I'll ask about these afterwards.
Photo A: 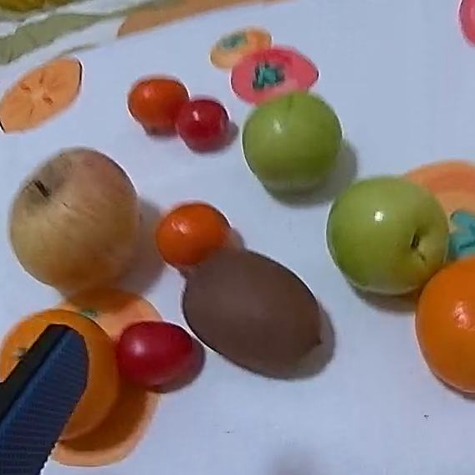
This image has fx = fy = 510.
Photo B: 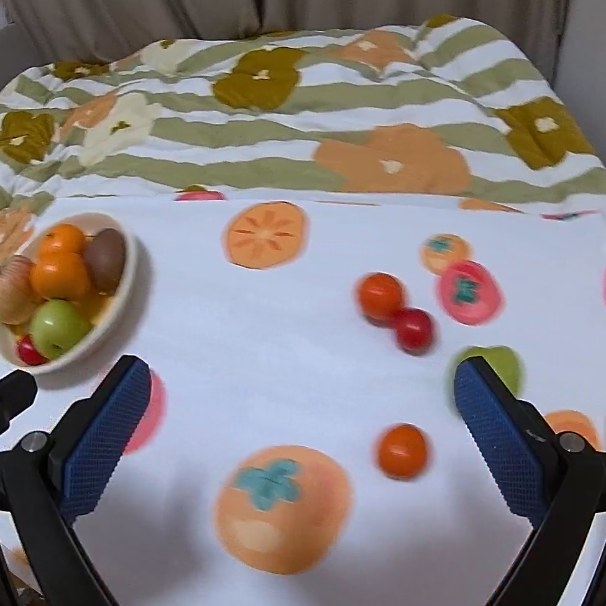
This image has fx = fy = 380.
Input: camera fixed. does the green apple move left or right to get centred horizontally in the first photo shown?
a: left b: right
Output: a
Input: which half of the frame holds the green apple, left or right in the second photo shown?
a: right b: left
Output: b
